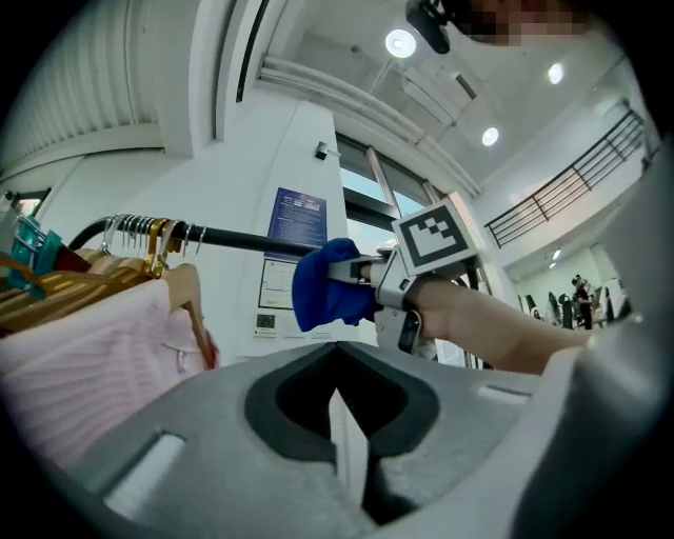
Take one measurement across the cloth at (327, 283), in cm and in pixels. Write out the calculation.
Real size ~ 10.6 cm
Endpoints: (316, 249), (340, 319)
Apparent size = sqrt((340 - 316)**2 + (319 - 249)**2) = 74 px
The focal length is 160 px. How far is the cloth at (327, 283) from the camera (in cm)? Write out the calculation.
Distance = focal length * real size / apparent size = 160 * 10.6 / 74 = 22.9 cm
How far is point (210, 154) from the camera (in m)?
0.722
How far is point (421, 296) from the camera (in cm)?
14.2
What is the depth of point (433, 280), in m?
0.140
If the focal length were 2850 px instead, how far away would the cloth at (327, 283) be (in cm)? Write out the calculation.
Distance = focal length * real size / apparent size = 2850 * 10.6 / 74 = 408.2 cm
